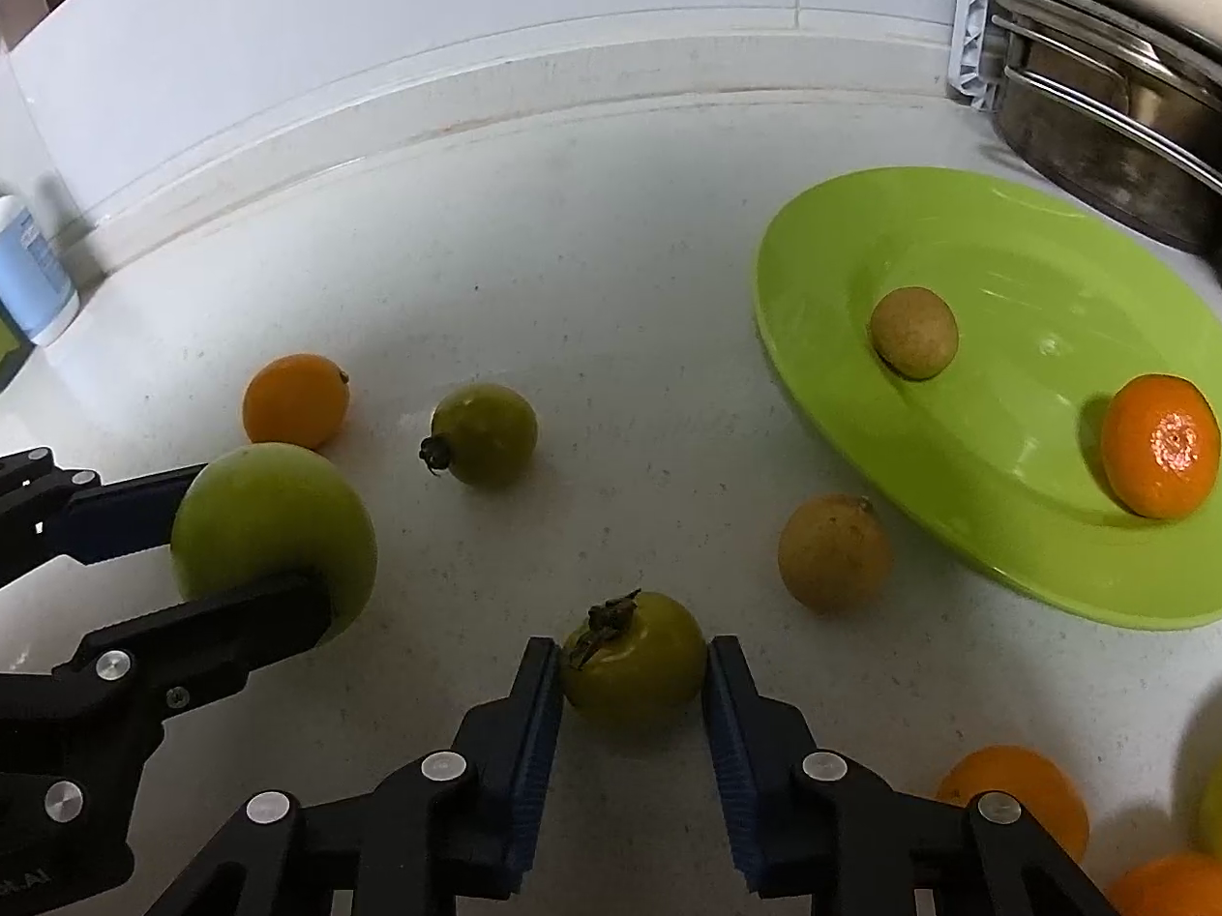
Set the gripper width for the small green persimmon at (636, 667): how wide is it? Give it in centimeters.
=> 3 centimeters
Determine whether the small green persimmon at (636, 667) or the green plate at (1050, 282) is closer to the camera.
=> The small green persimmon
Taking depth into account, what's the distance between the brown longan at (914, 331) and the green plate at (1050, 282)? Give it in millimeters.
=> 113 millimeters
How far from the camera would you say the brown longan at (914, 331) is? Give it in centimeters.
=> 15 centimeters
